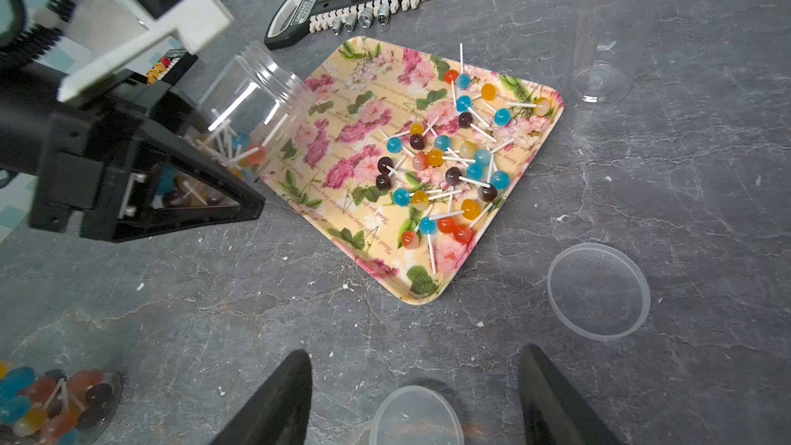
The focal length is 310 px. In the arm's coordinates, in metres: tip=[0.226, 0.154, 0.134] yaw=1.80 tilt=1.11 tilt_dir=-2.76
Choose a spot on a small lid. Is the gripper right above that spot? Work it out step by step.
Small lid: pixel (416, 440)
Spot straight below the gripper: (472, 405)
Gap right in the image ≈ -0.037 m
Gap up in the image ≈ -0.016 m
Image right, in the arm's axes = (cos(yaw), sin(yaw)) = (cos(1.80), sin(1.80)) = (-0.227, 0.974)
Image up, in the arm's axes = (-sin(yaw), cos(yaw)) = (-0.974, -0.227)
Move = gap right × image right + gap up × image up = -0.037 × (-0.227, 0.974) + (-0.016) × (-0.974, -0.227) = (0.024, -0.032) m
Target = tip + move = (0.226, 0.154) + (0.024, -0.032) = (0.250, 0.122) m
Distance to move = √(0.024² + (-0.032)²) = 0.040 m
Lined up (within 0.02 m)? 0.040 ≥ 0.02, so no
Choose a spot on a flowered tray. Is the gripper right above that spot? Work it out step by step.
Flowered tray: pixel (376, 85)
Spot straight below the gripper: (472, 405)
Gap right in the image ≈ -0.078 m
Gap up in the image ≈ 0.300 m
Image right, in the arm's axes = (cos(yaw), sin(yaw)) = (cos(1.80), sin(1.80)) = (-0.227, 0.974)
Image up, in the arm's axes = (-sin(yaw), cos(yaw)) = (-0.974, -0.227)
Move = gap right × image right + gap up × image up = -0.078 × (-0.227, 0.974) + 0.300 × (-0.974, -0.227) = (-0.274, -0.144) m
Target = tip + move = (0.226, 0.154) + (-0.274, -0.144) = (-0.048, 0.010) m
Distance to move = √((-0.274)² + (-0.144)²) = 0.310 m
Lined up (within 0.02 m)? 0.310 ≥ 0.02, so no
